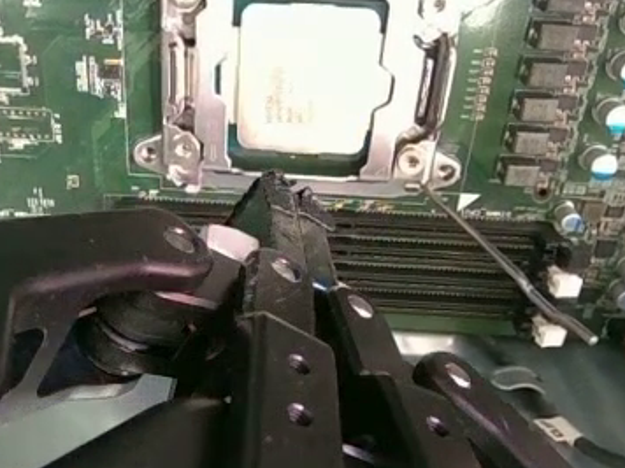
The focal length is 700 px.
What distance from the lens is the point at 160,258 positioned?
0.334 feet

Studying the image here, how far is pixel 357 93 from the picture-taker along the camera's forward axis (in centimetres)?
20.5

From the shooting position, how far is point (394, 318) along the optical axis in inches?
9.92

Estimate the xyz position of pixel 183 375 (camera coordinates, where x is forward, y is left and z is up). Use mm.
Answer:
(109, 21, -23)

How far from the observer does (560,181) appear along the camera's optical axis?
23.0cm

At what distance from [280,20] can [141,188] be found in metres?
0.072

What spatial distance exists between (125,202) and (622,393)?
175 mm

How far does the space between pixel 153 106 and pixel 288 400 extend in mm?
149

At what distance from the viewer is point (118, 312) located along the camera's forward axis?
10.1 cm

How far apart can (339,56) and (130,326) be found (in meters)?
0.121

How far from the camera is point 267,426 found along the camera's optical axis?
7.7 centimetres

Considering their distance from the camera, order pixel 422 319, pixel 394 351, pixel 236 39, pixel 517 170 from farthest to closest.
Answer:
pixel 422 319 → pixel 517 170 → pixel 236 39 → pixel 394 351

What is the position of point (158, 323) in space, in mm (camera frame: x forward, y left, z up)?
(105, 24, -14)

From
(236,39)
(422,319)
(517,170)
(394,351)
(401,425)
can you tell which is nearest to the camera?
(401,425)

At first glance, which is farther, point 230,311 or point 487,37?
point 487,37

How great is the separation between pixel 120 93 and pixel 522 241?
5.37 inches

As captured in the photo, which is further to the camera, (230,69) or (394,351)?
(230,69)

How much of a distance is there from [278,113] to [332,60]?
22mm

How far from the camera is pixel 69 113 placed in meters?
0.211

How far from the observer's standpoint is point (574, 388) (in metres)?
0.241

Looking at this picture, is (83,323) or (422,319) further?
(422,319)

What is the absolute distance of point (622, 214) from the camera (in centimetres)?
23.5

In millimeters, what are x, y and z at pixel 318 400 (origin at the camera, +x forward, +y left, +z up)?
(87, -1, -21)
